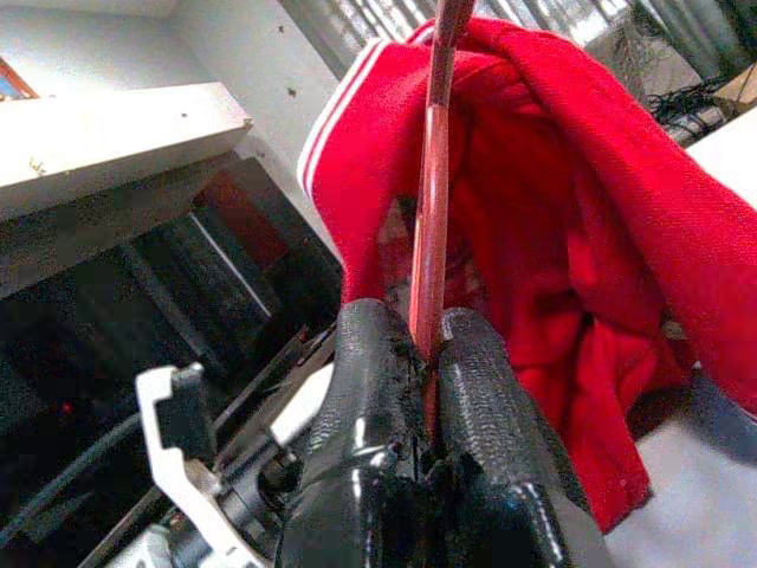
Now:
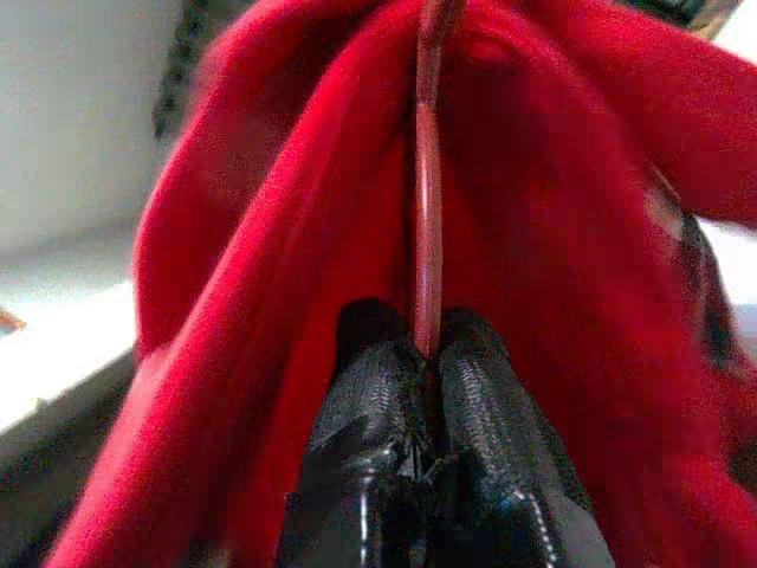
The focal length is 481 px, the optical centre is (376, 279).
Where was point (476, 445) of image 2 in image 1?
on the gripper
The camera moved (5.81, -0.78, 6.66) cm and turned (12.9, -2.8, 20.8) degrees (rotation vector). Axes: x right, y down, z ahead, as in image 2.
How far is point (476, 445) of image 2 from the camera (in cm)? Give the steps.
In image 1: it moves with the camera, so can't triangulate
Estimated depth ~ 6.0 cm
